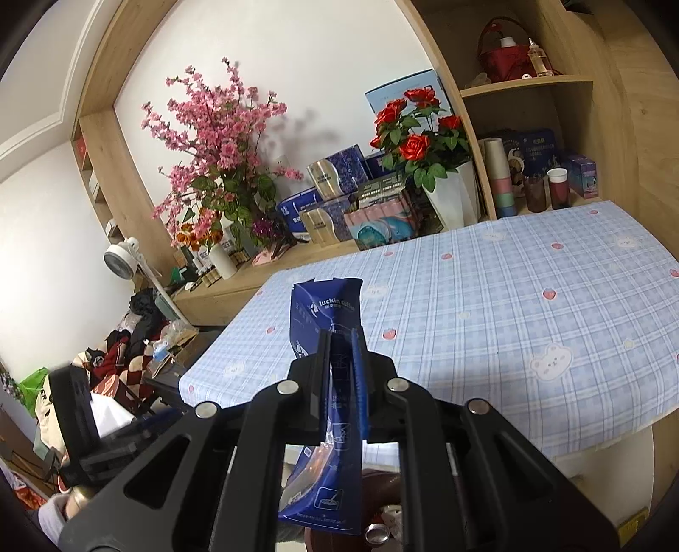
**Is pixel x=282, y=330 at a shallower depth than pixel x=277, y=150? Reply YES or NO.**
YES

**how far away is pixel x=407, y=443 from pixel x=282, y=330**
574 mm

**Given 20 mm, is pixel x=407, y=443 nearer the camera than that? Reply YES or NO.**
NO

**Under 300 mm from the camera, pixel x=433, y=123? Reply YES or NO.**
NO

**Taking 40 mm as the threshold, is pixel x=281, y=418 beyond it from the camera? Reply YES or NO.**
YES

**Report the depth value at pixel x=347, y=267.**
756 mm

